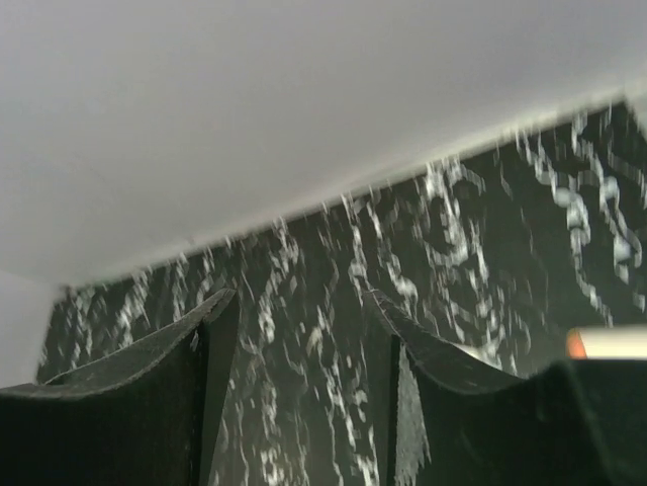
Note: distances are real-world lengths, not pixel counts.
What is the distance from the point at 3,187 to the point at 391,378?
787mm

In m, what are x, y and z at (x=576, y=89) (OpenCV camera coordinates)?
(0.329, -0.199, 0.568)

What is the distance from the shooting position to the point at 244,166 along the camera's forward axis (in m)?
0.658

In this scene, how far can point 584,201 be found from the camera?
1.698 ft

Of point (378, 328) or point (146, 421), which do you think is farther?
point (378, 328)

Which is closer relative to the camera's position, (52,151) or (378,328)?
(378,328)

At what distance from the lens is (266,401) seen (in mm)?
602

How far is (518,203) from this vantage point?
1.824ft

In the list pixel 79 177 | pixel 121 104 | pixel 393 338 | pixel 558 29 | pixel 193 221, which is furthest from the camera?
pixel 193 221

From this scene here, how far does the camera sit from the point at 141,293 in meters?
0.831

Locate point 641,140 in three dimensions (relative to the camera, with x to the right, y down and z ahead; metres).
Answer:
(0.377, -0.121, 0.518)

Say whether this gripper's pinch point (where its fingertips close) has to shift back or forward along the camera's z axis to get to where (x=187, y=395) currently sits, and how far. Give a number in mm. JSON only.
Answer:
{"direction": "back", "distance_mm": 55}

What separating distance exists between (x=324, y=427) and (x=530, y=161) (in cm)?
43.3

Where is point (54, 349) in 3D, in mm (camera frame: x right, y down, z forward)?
(-551, 218, 883)

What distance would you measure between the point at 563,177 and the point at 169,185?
56.1 centimetres

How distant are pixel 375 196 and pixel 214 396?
0.569 m

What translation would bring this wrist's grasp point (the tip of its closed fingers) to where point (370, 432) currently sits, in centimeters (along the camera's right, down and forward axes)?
(6.5, 20.7, 37.0)

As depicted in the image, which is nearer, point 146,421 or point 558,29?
point 146,421

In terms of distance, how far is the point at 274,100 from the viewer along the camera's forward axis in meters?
0.558

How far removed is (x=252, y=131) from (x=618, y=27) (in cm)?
45.3

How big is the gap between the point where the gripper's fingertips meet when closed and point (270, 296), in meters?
0.540

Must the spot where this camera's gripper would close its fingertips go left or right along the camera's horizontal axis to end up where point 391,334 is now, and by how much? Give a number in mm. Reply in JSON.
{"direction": "right", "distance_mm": 24}

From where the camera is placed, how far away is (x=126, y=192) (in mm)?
699

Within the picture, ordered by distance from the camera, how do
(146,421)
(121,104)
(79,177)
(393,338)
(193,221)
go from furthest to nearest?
(193,221) → (79,177) → (121,104) → (393,338) → (146,421)

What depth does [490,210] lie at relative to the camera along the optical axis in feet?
1.870

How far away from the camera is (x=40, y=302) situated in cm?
94.8

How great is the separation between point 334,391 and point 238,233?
339mm
